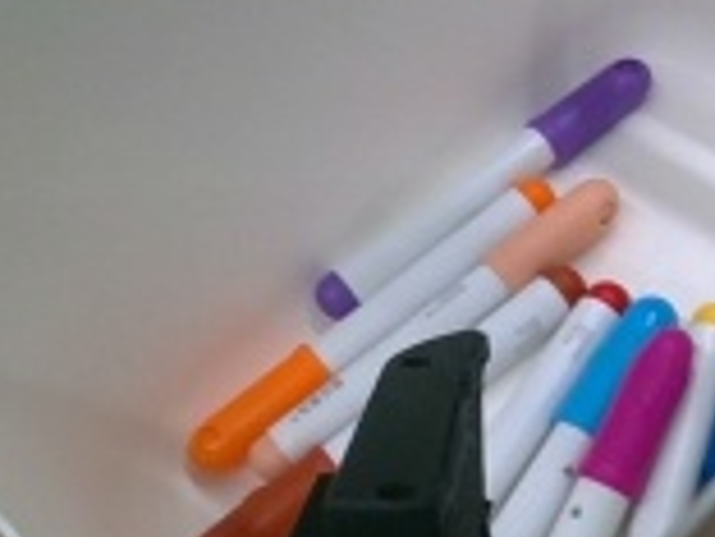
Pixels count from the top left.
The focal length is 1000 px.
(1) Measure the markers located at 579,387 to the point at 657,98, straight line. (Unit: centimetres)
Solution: I get 11.6cm.
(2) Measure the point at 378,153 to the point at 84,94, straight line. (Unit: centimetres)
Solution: I get 9.1cm.
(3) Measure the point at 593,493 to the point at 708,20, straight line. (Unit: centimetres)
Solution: I get 15.7cm.
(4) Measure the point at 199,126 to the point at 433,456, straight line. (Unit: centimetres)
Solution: I get 19.8cm.
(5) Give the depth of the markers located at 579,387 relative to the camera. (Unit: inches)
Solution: Around 10.3in.
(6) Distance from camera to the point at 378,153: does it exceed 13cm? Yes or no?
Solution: Yes
